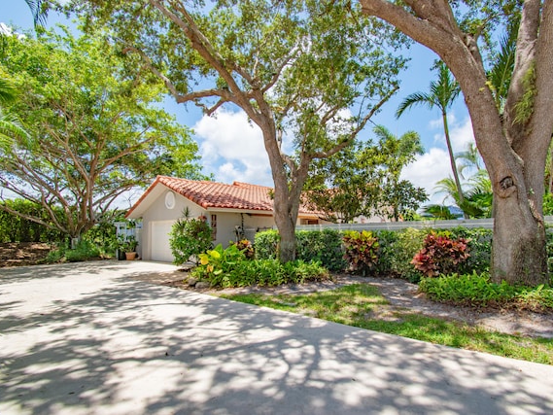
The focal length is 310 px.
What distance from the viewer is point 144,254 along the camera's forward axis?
59.5ft

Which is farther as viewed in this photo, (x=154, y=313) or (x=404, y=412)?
(x=154, y=313)

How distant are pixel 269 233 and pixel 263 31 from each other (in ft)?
23.1

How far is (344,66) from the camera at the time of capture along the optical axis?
9814mm

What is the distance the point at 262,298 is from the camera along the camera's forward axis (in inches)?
284

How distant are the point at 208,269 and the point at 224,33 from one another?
303 inches

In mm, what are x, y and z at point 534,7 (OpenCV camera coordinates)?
(5270, -4090, 6217)

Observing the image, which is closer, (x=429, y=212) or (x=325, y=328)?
(x=325, y=328)

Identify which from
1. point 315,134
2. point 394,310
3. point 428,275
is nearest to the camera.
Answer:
point 394,310

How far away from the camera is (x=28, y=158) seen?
17.6 metres

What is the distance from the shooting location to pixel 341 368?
138 inches

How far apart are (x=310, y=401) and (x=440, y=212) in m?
10.1

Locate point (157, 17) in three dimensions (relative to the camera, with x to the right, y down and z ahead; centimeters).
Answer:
(-390, -629, 1054)

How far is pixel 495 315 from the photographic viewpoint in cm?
511

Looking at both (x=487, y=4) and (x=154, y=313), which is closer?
(x=154, y=313)

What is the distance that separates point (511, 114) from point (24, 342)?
937 centimetres

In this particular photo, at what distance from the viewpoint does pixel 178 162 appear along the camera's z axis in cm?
2074

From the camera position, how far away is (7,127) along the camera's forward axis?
343 inches

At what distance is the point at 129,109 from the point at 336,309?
45.5 ft

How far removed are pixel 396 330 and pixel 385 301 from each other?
1862 mm

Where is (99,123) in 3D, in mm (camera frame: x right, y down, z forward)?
(-8632, -4087, 15743)

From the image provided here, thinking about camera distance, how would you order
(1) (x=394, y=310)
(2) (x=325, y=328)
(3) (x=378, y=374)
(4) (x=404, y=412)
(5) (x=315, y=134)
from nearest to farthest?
(4) (x=404, y=412)
(3) (x=378, y=374)
(2) (x=325, y=328)
(1) (x=394, y=310)
(5) (x=315, y=134)

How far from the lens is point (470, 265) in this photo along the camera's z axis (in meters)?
7.48
